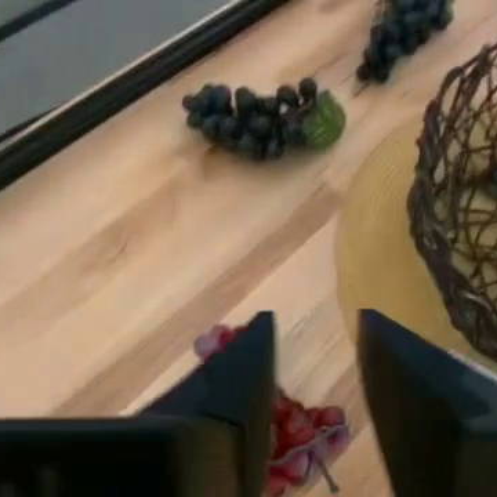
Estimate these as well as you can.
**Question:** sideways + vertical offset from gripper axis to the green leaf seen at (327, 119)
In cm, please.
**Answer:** Right: 4 cm; up: 3 cm

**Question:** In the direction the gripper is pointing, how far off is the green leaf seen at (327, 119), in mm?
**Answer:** 314 mm

